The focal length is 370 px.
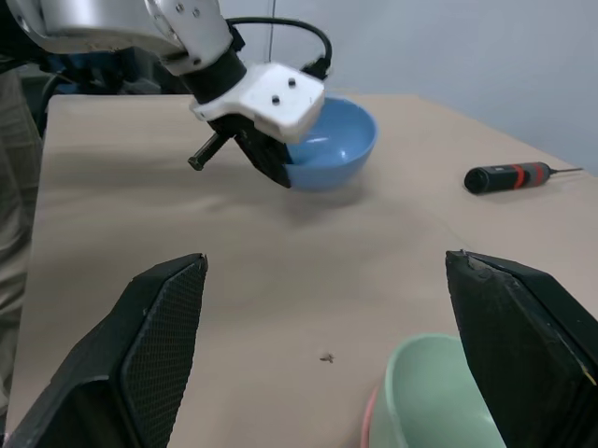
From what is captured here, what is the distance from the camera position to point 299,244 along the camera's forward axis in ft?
1.120

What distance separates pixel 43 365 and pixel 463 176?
0.521 meters

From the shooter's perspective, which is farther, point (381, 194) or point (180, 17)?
point (381, 194)

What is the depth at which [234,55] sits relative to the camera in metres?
0.296

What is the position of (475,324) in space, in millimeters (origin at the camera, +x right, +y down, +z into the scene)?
(42, 23, 84)

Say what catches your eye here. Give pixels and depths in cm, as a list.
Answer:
- blue bowl [332, 140]: 42.5 cm

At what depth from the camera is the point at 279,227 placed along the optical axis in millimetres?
357

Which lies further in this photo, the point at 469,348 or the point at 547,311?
the point at 469,348

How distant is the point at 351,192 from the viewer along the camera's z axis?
0.431 metres

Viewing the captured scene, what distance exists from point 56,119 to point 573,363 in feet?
2.235

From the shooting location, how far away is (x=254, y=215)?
368mm

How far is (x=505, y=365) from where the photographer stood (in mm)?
72

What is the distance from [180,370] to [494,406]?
0.066 metres

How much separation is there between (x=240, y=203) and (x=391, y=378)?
260 millimetres

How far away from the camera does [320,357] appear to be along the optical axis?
0.815 ft

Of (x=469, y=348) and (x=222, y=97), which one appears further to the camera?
(x=222, y=97)

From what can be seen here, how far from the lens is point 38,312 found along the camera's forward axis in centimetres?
25.5

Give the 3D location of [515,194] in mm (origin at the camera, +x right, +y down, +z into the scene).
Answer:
(303, -41, 501)
